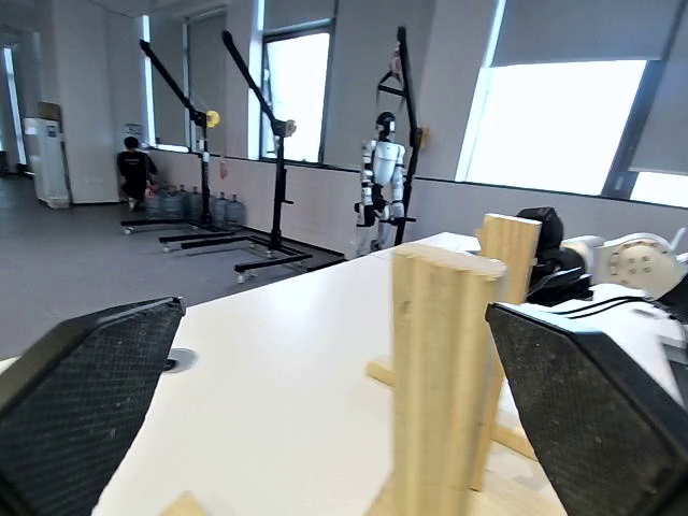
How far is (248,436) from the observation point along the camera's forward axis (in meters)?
0.33

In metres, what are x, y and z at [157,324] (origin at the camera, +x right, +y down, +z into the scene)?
(-0.048, 0.011, 0.084)

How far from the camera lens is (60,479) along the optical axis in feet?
0.17

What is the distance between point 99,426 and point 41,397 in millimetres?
17

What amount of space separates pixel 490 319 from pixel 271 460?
0.28m

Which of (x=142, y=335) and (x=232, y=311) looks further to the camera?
(x=232, y=311)

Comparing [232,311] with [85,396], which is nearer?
[85,396]

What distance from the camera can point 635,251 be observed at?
0.37 metres

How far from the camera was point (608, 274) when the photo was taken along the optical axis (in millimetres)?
377

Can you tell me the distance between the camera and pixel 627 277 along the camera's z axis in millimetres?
379

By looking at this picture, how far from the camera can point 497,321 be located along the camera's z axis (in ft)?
0.30

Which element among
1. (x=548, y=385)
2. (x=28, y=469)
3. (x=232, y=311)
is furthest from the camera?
(x=232, y=311)

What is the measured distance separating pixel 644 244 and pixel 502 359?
15.97 inches

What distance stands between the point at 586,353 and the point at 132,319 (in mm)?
94

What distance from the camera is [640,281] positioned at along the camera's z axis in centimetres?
37.1

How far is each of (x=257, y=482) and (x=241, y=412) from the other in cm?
8.9

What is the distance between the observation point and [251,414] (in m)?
0.35

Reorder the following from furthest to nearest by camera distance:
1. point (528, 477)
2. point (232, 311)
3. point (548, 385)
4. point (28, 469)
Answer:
point (232, 311) > point (528, 477) > point (548, 385) > point (28, 469)

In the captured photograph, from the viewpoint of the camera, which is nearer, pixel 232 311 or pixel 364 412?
pixel 364 412

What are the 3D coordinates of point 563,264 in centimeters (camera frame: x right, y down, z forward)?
(23.2, -1.8, 34.6)

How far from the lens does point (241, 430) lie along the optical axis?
0.33 metres

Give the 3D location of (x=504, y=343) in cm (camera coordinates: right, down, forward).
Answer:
(4.4, 1.7, 8.9)
